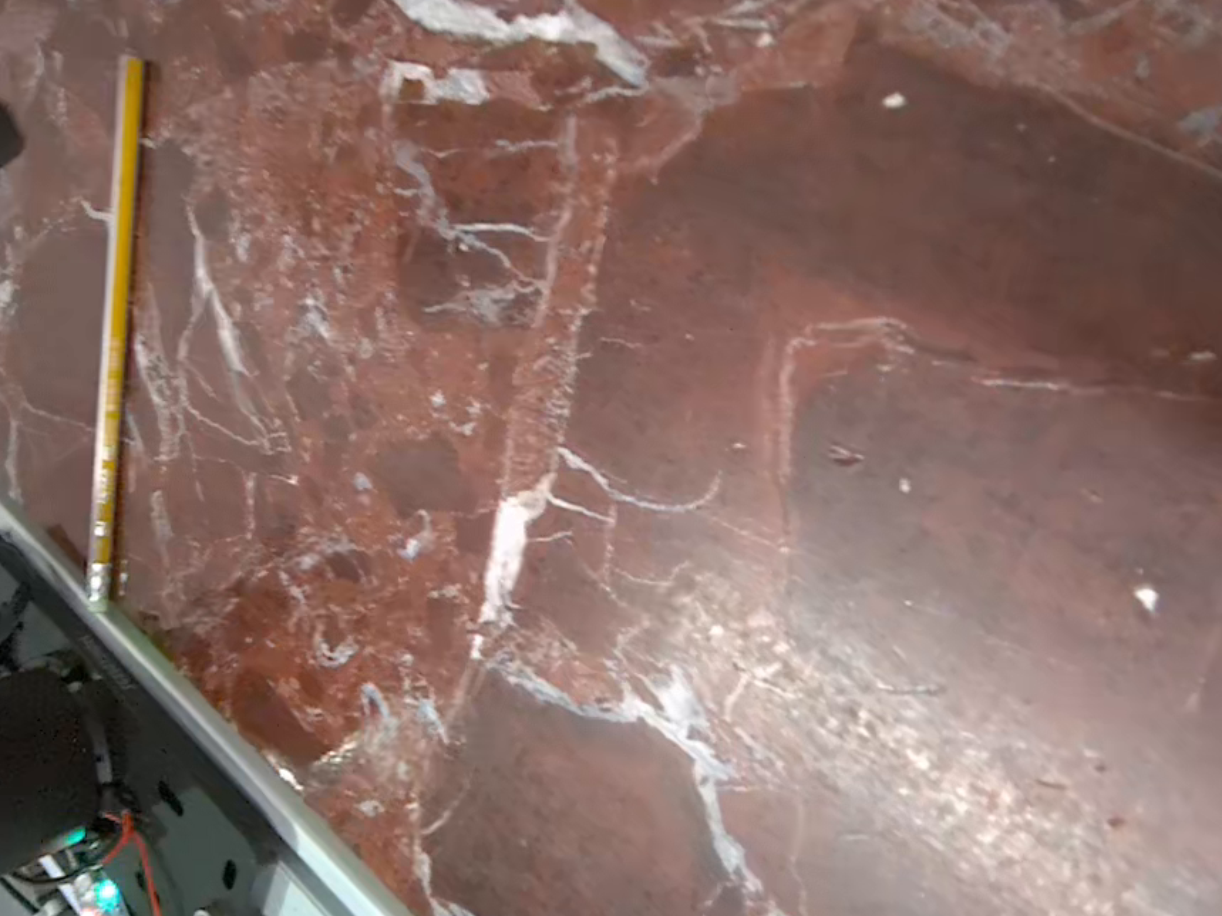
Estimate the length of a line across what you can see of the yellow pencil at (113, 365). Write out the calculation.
Real span: about 18.4 cm
Endpoints: (98, 602), (133, 57)
Span in the image = sqrt((133 - 98)^2 + (602 - 57)^2) = 546 px
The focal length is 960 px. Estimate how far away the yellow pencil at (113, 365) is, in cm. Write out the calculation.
Depth = focal length * real span / span in the image = 960 * 18.4 / 546 = 32.4 cm
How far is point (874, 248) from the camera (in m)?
0.194
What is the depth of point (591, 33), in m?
0.226
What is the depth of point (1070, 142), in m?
0.172
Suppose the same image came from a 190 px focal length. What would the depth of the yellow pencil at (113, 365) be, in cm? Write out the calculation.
Depth = focal length * real span / span in the image = 190 * 18.4 / 546 = 6.4 cm
